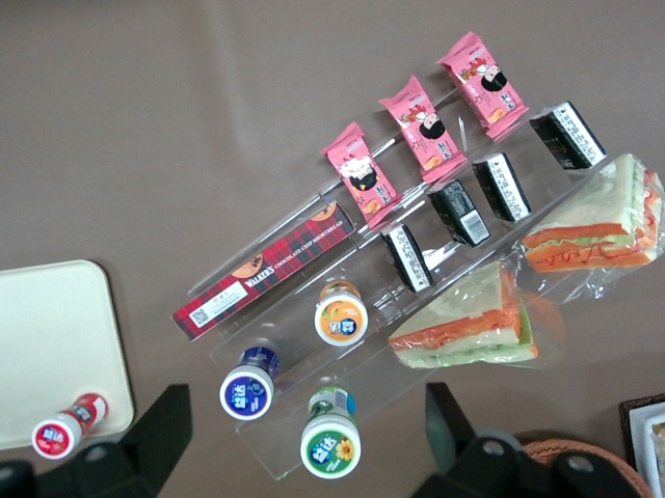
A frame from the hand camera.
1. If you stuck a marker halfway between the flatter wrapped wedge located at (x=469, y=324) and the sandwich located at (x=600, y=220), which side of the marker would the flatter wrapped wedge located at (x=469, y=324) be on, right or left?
Left
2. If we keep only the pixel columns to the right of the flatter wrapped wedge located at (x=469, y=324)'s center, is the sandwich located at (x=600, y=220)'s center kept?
Yes
